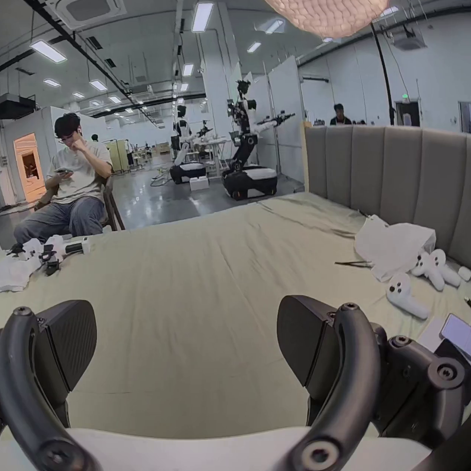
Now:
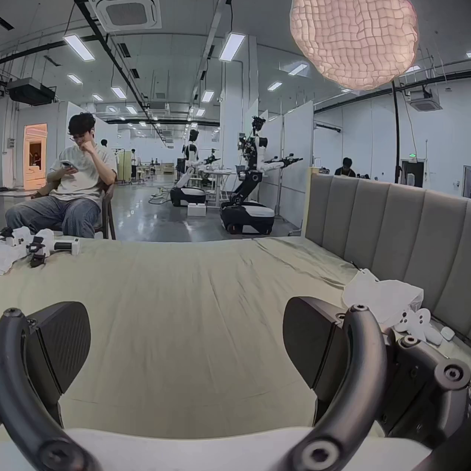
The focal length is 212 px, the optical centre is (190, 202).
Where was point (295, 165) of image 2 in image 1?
[288, 121]
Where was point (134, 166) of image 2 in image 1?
[129, 154]
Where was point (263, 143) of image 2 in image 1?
[252, 105]
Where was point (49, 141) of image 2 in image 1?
[40, 149]
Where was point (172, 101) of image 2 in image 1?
[154, 82]
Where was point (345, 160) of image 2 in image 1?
[337, 106]
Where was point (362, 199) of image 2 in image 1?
[359, 146]
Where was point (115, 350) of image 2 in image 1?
[139, 336]
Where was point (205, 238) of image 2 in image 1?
[212, 209]
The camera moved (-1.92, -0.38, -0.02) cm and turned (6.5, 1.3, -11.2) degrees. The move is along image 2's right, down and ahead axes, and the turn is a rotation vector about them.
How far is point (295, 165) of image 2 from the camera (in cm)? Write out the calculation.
Match in image 1: (288, 121)
Lens distortion: too large to triangulate
Estimated depth ≈ 284.1 cm
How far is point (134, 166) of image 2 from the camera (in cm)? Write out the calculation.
Match in image 1: (129, 154)
Lens distortion: small
With the camera's turn undone = (129, 154) rotated by (-6.5, -1.3, 11.2) degrees = (133, 167)
Shift in x = 133 − 134 = -1 px, too small to triangulate
Estimated depth ≈ 696.1 cm
